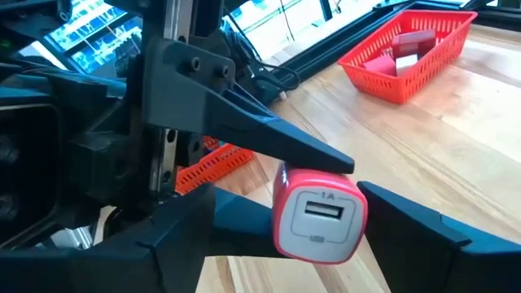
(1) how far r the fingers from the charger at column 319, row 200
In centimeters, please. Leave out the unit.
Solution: 2.6
